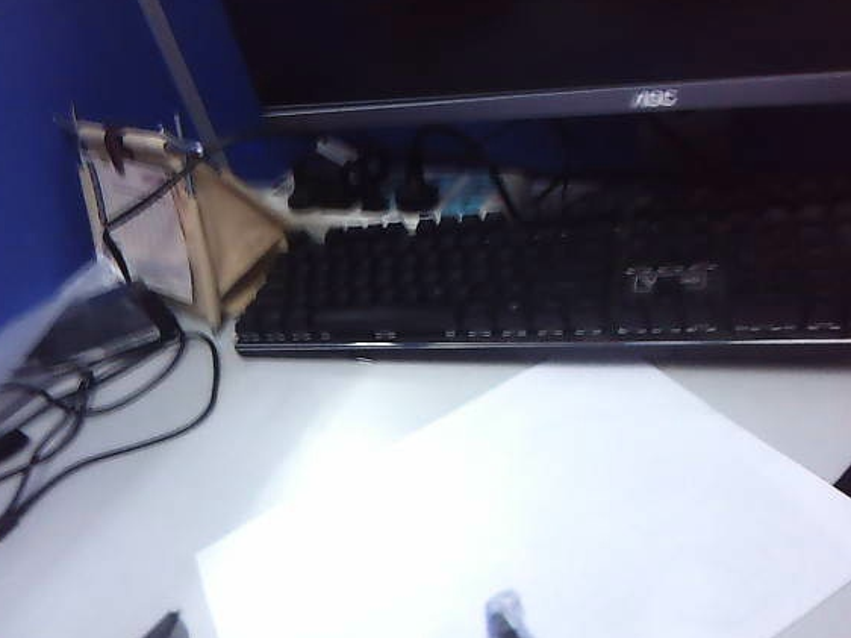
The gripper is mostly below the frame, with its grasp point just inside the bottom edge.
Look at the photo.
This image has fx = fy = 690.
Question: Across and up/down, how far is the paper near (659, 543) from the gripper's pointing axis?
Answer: 0.129 metres to the right, then 0.170 metres down.

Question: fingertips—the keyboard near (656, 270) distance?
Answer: Approximately 0.379 metres.

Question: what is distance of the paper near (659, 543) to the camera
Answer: Approximately 0.332 metres.

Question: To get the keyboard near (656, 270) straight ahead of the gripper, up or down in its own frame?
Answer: Down.

